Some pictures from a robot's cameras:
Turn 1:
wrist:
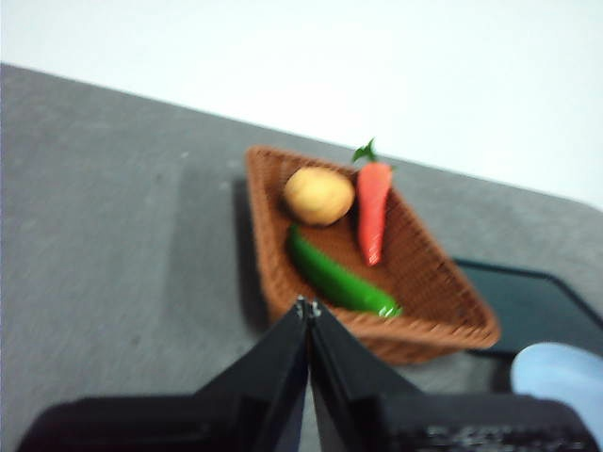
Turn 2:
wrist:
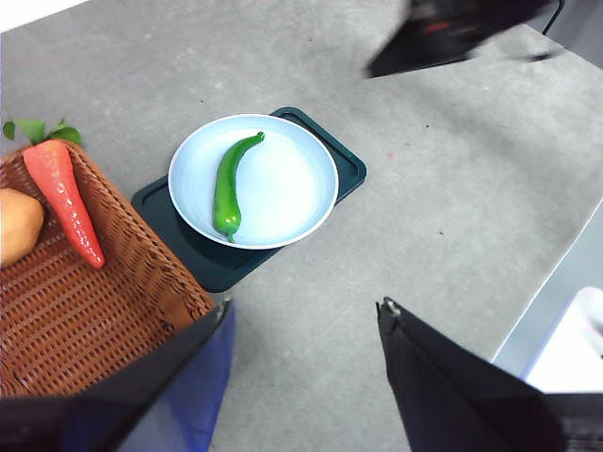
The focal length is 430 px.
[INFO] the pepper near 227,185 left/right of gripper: Left
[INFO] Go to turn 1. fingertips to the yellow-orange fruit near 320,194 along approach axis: 0.332 m
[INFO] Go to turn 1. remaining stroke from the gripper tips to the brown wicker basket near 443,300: 0.233 m
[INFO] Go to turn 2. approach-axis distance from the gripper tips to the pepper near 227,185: 0.387 m
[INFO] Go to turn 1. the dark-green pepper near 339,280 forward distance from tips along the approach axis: 0.223 m
